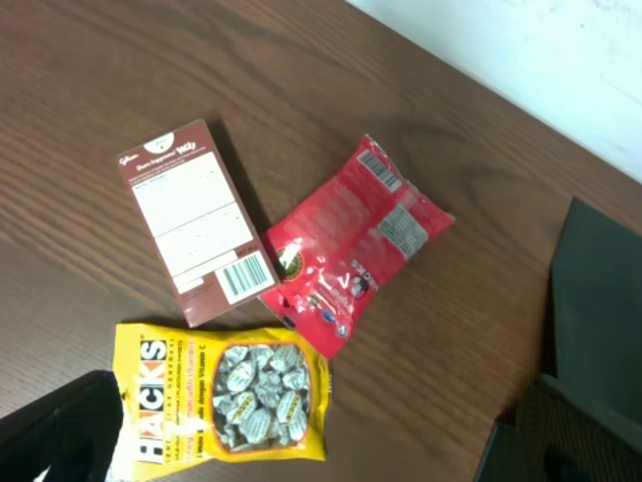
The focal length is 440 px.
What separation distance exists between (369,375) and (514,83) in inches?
13.41

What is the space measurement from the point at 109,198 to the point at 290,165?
0.512 ft

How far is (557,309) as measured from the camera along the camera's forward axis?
1.286ft

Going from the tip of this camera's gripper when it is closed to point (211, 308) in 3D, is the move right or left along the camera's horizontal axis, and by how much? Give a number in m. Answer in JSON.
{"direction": "left", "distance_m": 0.082}

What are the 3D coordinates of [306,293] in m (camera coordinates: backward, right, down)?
(-0.356, -0.012, 0.043)

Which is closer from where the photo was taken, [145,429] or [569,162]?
[145,429]

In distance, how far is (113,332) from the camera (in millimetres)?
340

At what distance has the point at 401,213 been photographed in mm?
373

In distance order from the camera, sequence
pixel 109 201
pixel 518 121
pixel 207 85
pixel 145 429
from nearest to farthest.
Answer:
pixel 145 429, pixel 109 201, pixel 207 85, pixel 518 121

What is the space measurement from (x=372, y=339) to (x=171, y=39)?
323 mm

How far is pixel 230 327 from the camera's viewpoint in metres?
0.359

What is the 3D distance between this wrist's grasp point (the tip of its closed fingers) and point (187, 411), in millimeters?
260

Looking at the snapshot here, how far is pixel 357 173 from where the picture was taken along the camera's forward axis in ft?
1.226

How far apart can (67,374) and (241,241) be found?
0.549ft

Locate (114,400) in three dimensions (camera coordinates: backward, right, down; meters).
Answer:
(-0.095, -0.046, 0.035)

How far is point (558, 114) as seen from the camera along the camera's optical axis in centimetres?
47.2

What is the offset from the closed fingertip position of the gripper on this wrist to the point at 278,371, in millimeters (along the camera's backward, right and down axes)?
(-246, -31, 69)

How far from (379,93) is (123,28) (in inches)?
9.46

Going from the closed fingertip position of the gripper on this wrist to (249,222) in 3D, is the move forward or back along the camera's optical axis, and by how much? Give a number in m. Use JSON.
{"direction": "forward", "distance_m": 0.247}

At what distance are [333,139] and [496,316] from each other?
22.7 centimetres

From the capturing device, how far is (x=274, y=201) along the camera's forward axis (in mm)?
385

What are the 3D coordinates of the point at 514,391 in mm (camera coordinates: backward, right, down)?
(-405, 180, 140)

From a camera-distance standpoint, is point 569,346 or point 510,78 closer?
point 569,346

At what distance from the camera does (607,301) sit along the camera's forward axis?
0.428 metres

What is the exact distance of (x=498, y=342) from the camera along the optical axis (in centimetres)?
40.9

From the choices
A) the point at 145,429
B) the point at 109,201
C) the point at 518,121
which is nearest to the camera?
the point at 145,429
